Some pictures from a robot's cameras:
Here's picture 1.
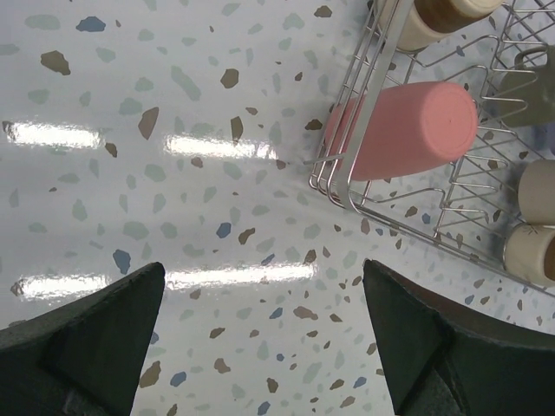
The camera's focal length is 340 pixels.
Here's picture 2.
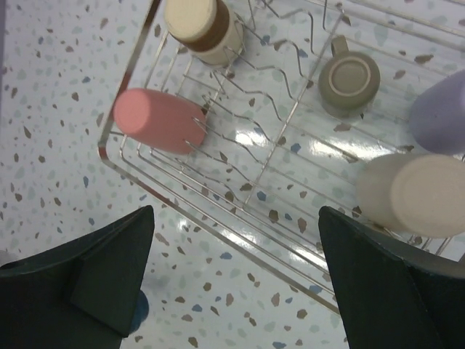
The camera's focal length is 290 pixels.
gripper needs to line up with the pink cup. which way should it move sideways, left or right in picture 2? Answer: left
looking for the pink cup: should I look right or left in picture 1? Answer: right
